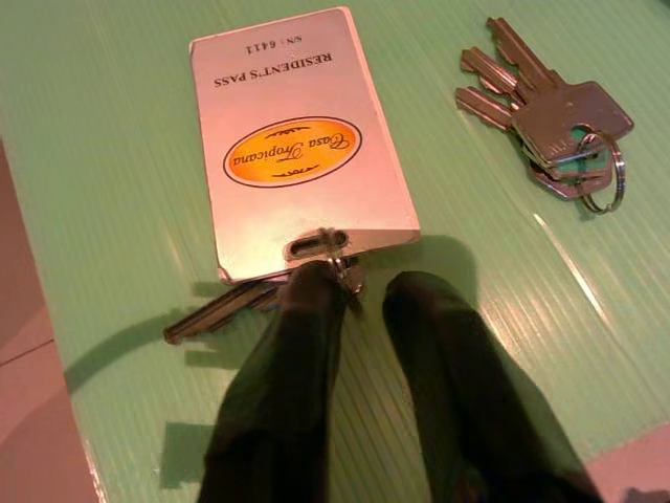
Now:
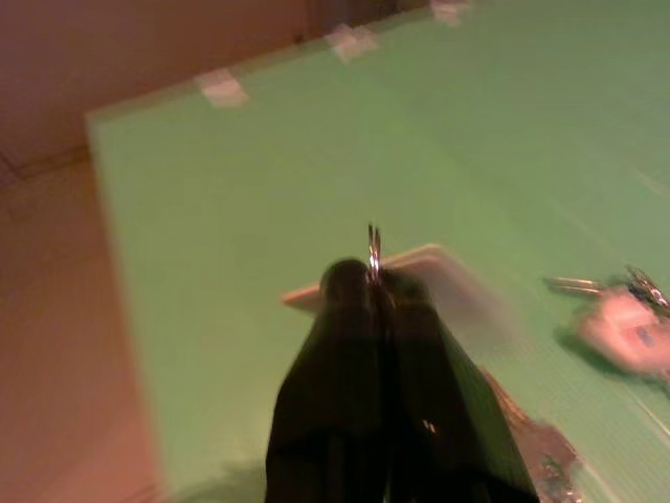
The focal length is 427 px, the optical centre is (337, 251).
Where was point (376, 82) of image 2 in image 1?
out of view
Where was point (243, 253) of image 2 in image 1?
out of view
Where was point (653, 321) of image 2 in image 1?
out of view
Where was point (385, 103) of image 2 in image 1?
out of view
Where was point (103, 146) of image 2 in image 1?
out of view
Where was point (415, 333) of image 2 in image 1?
on the gripper
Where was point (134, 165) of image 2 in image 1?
out of view
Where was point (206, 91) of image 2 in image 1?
out of view
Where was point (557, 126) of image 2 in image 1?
out of view
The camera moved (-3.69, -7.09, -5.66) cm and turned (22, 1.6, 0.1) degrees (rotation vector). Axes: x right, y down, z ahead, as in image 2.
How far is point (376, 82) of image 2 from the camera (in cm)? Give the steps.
Match in image 1: out of view, so can't triangulate
Depth by eye ≈ 36.7 cm
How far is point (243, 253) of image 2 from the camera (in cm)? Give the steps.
Match in image 1: out of view, so can't triangulate
Depth by eye ≈ 26.2 cm
